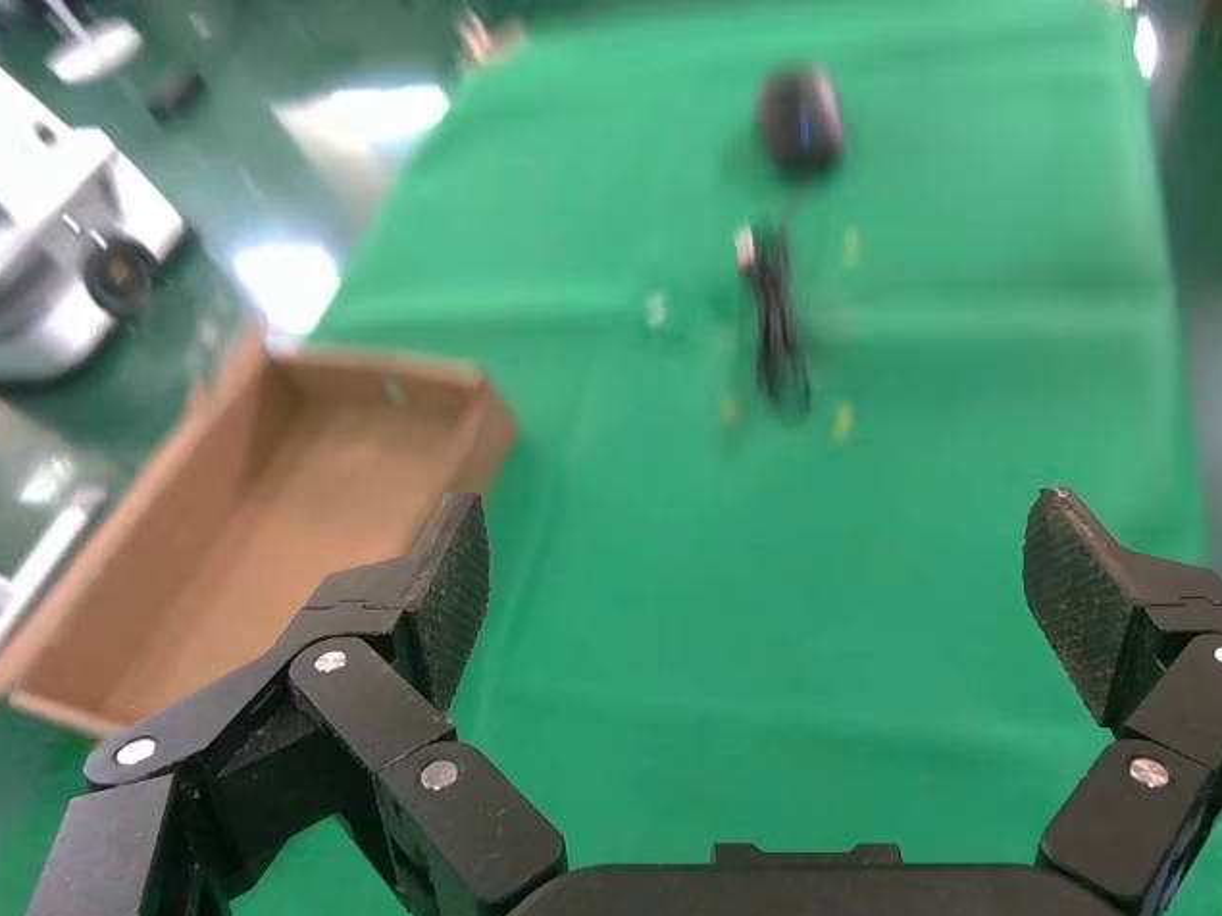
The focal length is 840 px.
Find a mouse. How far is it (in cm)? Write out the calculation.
Position in the image: (797, 106)
Opposite edges: (760, 129), (840, 114)
Apparent size = sqrt((840 - 760)**2 + (129 - 114)**2) = 81 px
Real size ~ 6.0 cm
Distance from the camera = focal length * real size / apparent size = 840 * 6.0 / 81 = 62.2 cm
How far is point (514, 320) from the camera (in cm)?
60.3
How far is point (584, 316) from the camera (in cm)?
59.2
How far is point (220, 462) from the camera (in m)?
0.519
